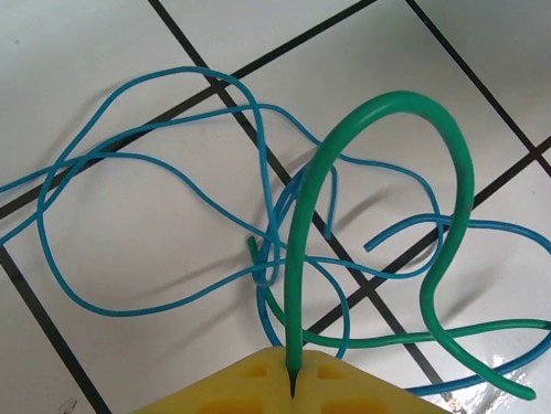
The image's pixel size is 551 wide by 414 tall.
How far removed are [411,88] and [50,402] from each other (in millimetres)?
183

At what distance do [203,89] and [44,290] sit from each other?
0.095 meters

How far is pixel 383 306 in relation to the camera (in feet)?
0.541

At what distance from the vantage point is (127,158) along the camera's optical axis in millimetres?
167

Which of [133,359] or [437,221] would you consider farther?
[437,221]

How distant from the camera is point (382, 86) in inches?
7.39

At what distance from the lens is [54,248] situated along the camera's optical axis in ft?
0.512

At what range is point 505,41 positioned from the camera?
0.202m

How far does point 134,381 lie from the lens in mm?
148

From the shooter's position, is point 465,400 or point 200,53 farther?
point 200,53

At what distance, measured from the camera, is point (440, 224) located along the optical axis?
173 mm

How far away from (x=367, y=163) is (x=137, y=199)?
9.1 centimetres

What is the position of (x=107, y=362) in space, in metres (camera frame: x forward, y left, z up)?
(0.149, 0.057, -0.053)

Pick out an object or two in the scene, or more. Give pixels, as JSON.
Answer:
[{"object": "blue cable", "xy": [201, 71]}, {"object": "green cable", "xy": [400, 103]}]

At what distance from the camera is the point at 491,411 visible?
0.160m

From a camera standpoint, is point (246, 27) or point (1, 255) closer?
point (1, 255)

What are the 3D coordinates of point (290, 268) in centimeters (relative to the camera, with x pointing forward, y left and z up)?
(7.2, -0.3, -1.0)

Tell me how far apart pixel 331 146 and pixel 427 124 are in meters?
0.137
